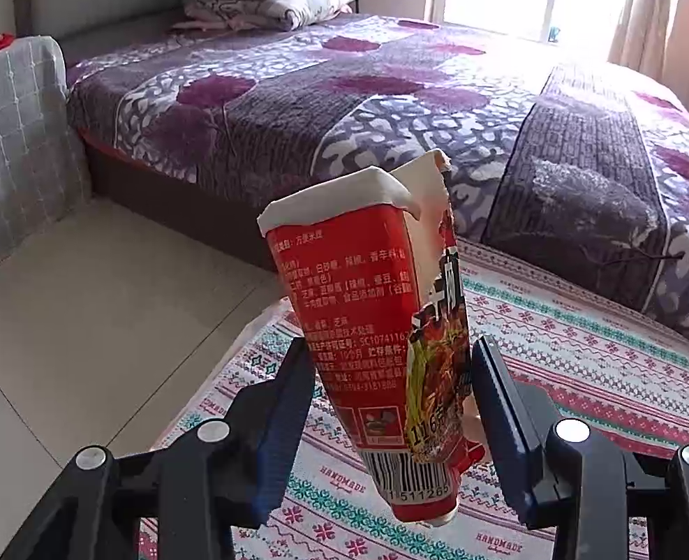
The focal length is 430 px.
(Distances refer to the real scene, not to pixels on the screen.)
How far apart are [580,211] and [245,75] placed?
2.594 ft

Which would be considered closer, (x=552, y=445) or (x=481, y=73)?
(x=552, y=445)

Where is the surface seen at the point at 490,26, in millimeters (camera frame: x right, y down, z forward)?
(863, -1541, 2188)

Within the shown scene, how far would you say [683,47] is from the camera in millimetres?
1544

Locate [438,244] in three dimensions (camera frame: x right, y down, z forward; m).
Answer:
(0.023, -0.008, 0.101)

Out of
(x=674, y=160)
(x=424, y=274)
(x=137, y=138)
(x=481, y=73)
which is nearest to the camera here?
(x=424, y=274)

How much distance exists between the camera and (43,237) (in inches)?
39.56

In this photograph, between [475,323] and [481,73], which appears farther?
[481,73]

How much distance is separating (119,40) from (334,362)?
174.3cm

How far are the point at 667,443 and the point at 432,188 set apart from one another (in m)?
0.431

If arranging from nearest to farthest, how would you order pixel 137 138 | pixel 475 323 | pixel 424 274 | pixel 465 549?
pixel 424 274 → pixel 465 549 → pixel 475 323 → pixel 137 138

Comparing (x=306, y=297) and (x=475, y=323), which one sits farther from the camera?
(x=475, y=323)

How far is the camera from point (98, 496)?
0.059m

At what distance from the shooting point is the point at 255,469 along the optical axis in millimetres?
73

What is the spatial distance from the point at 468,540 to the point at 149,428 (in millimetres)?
552

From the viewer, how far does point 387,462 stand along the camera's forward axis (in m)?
0.106

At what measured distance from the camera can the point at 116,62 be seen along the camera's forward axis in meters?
1.090

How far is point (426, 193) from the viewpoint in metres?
0.099

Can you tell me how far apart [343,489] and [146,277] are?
74.8 centimetres

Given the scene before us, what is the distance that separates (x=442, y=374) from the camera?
4.07 inches

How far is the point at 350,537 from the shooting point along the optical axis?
0.300 meters

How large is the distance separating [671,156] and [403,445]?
911mm

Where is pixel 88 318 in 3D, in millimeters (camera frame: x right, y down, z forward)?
(-554, 91, 808)
